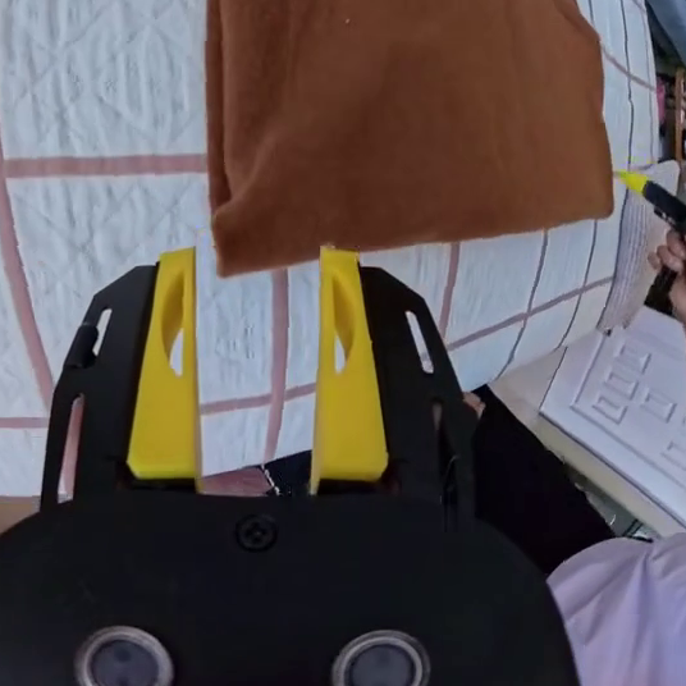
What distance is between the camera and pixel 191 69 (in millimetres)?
167

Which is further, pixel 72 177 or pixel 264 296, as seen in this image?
pixel 264 296

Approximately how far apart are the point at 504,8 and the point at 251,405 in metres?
0.468

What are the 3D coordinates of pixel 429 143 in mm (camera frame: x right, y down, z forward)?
(80, -157, 269)

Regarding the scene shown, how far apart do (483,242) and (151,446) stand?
39.4 centimetres

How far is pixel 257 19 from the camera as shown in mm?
165

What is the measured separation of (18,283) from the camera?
0.172m

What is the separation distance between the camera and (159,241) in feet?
0.689

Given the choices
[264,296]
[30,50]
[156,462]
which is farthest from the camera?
[264,296]

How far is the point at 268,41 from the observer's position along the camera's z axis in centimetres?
17.6

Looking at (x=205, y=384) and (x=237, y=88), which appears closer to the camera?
(x=237, y=88)

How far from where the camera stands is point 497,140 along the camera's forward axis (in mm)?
304

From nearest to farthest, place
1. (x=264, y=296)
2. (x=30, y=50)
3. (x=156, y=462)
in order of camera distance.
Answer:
(x=156, y=462), (x=30, y=50), (x=264, y=296)

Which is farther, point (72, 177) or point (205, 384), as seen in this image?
point (205, 384)

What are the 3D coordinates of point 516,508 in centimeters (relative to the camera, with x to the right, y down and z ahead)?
(24.2, 22.8, 45.6)

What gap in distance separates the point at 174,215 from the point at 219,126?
0.068 m

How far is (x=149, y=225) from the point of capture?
0.202 metres

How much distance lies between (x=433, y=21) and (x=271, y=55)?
15.6 centimetres

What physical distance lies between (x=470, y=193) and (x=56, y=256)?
1.133ft

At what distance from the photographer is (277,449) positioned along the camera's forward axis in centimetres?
37.0

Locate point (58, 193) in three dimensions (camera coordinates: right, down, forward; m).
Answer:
(-0.175, -0.088, 0.161)

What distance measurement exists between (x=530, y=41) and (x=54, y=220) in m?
0.488

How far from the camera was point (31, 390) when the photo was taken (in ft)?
0.696
